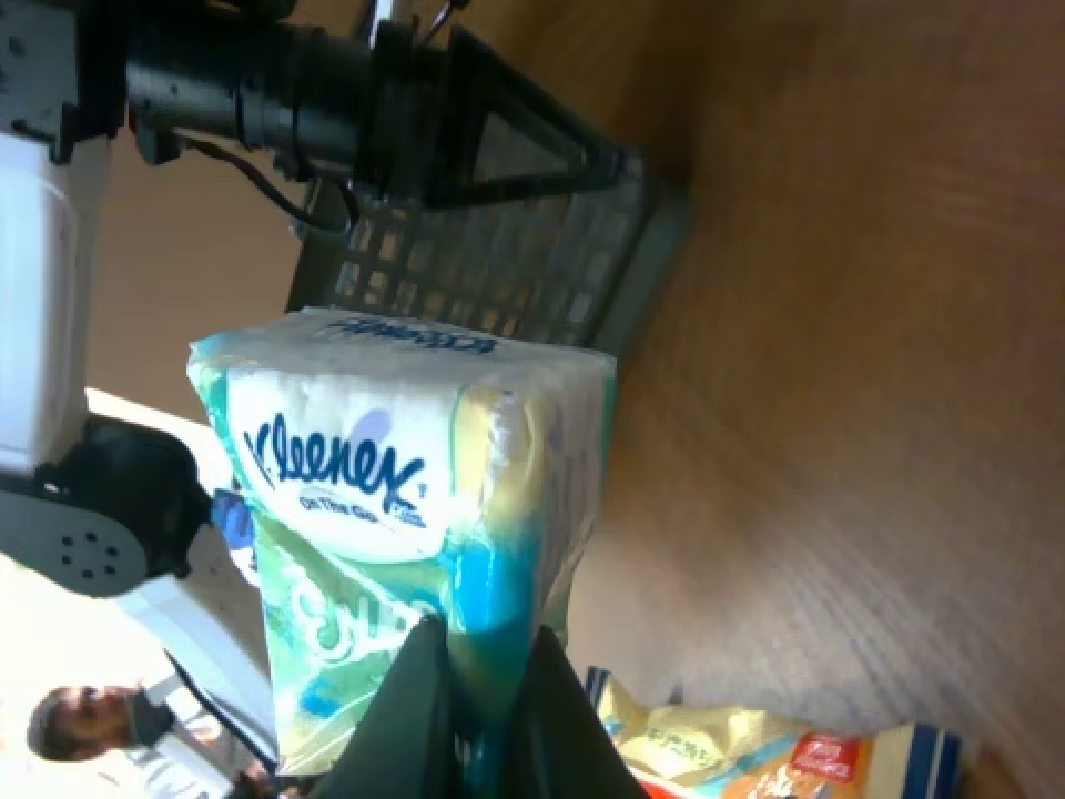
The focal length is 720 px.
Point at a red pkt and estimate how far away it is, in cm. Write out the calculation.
Location: (826, 755)
Endpoints: (794, 749), (855, 762)
Size in the image = sqrt((855 - 794)^2 + (762 - 749)^2) = 62 px
Real size ≈ 2.1 cm
Depth = focal length * real size / size in the image = 720 * 2.1 / 62 = 24.4 cm
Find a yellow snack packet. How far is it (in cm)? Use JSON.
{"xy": [722, 753], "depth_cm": 29.7}
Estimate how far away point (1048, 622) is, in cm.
21.0
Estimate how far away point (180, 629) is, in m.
0.43
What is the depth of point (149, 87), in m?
0.30
